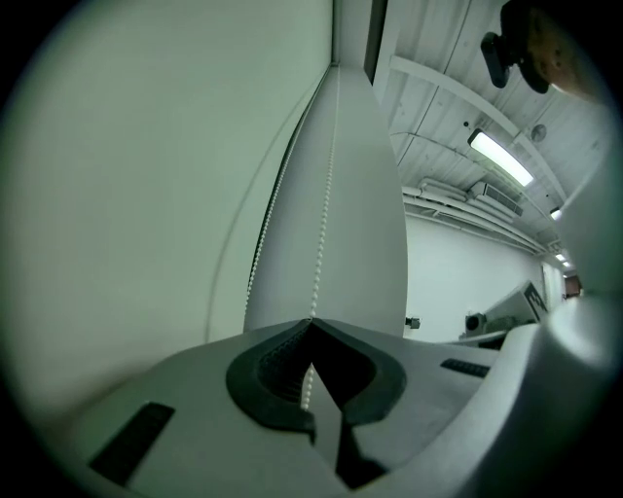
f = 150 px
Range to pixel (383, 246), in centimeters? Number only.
21.7
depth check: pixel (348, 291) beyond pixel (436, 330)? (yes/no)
No
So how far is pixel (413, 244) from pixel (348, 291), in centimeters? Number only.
228.1
